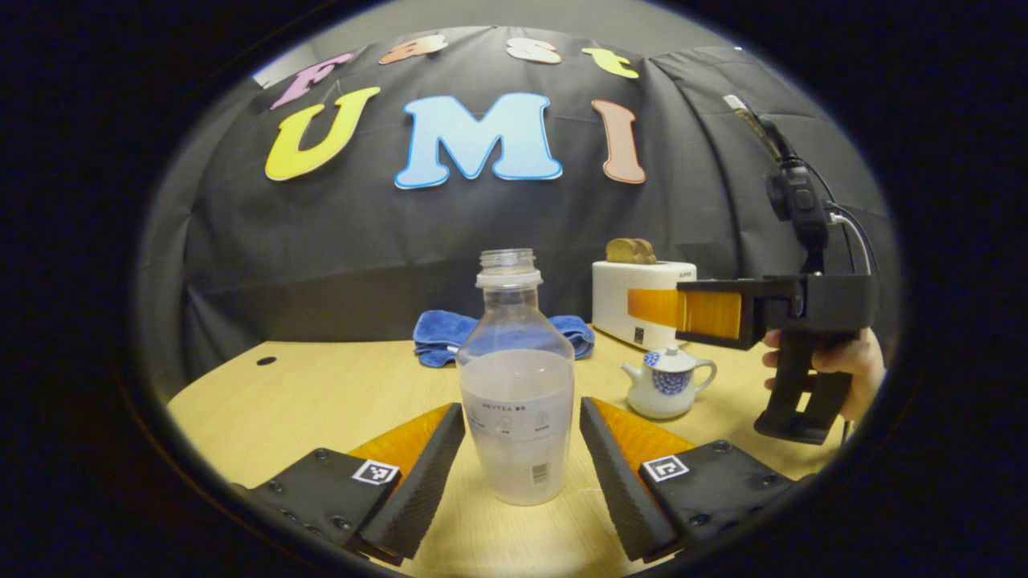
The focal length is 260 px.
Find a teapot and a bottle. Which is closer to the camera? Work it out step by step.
Teapot: at (662, 392), depth ≈ 21.1 cm
Bottle: at (516, 354), depth ≈ 11.8 cm
Compare the depths: 11.8 < 21.1
Closer to the camera: bottle
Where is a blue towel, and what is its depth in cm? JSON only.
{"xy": [444, 327], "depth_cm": 48.5}
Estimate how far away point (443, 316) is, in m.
0.501
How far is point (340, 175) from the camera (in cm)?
43.9
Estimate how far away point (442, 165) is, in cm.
47.2
